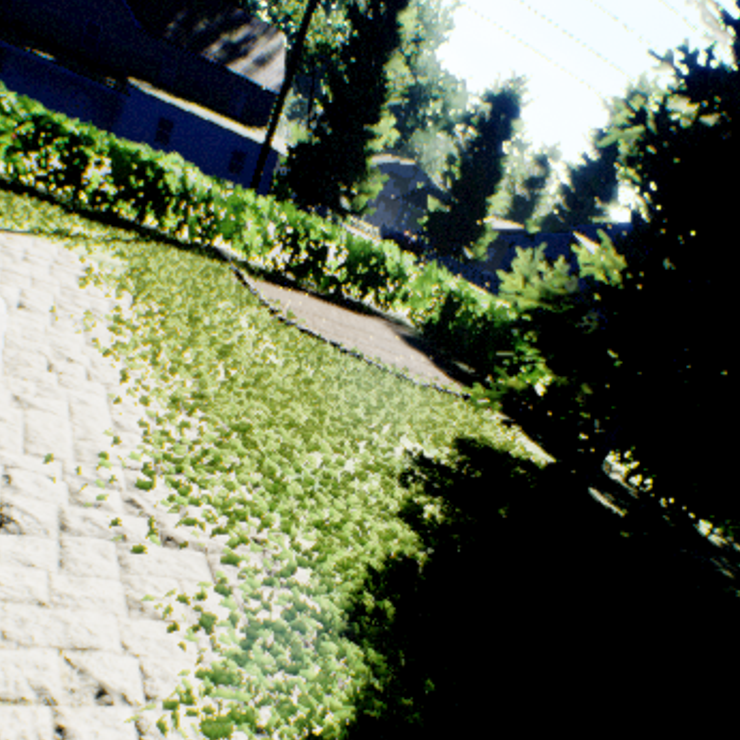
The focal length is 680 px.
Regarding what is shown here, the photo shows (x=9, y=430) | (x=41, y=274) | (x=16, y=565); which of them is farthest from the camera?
(x=41, y=274)

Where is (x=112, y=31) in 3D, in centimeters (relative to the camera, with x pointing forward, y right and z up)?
(4812, -1687, 2133)

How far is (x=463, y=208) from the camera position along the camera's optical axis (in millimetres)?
62480

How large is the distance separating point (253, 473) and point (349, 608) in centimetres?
210

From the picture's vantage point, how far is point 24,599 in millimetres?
3693

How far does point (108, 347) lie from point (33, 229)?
5668 millimetres

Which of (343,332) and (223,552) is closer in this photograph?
(223,552)

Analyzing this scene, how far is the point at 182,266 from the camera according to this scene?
15237 millimetres

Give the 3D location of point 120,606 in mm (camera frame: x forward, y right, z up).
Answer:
(3971, -1549, -1464)

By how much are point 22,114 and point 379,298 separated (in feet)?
32.9

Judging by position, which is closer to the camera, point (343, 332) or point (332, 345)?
point (332, 345)

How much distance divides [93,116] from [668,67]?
47.0 meters

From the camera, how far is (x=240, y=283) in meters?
16.2

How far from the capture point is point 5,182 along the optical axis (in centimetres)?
1637

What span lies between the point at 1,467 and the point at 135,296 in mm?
6613

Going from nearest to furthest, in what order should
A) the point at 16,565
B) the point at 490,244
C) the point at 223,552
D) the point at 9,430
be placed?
the point at 16,565, the point at 223,552, the point at 9,430, the point at 490,244

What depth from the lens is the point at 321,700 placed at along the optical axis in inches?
150

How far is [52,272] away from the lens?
10.7 m

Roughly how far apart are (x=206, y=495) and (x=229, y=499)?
0.73ft

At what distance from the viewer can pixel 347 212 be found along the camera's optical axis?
47201mm

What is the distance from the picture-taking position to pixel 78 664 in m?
3.39

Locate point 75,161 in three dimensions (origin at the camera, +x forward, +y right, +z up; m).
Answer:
(16.83, -6.95, 4.73)

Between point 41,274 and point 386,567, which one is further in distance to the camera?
point 41,274
